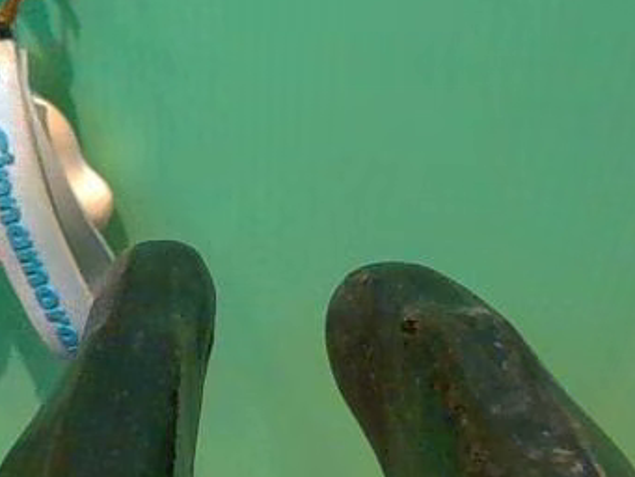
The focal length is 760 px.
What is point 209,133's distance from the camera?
141 mm

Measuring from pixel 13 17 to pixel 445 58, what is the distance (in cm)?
7.6

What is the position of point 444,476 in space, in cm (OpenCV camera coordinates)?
(1.2, 2.3, 7.2)

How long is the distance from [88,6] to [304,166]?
5.0cm

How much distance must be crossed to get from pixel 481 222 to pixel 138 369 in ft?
0.267

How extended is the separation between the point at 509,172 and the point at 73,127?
87 millimetres

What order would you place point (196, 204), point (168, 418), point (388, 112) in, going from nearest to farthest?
point (168, 418) < point (388, 112) < point (196, 204)

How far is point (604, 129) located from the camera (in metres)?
0.120

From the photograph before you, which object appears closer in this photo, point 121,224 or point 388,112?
point 388,112

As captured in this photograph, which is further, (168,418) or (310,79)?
(310,79)

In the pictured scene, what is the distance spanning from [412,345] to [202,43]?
76mm

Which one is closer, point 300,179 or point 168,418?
point 168,418

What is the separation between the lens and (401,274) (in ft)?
0.314

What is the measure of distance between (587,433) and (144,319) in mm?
44

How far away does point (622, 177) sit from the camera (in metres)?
0.123

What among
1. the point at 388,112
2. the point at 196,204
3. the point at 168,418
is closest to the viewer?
the point at 168,418

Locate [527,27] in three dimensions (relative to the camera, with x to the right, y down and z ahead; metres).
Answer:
(0.031, -0.032, 0.115)

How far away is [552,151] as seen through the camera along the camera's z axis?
0.124 metres

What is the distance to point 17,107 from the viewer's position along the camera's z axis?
0.408ft

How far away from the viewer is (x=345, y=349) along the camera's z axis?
0.101 m

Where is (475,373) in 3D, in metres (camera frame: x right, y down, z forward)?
(0.015, 0.013, 0.072)

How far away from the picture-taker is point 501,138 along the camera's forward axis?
12.5 centimetres

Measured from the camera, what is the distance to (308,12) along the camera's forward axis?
0.123m
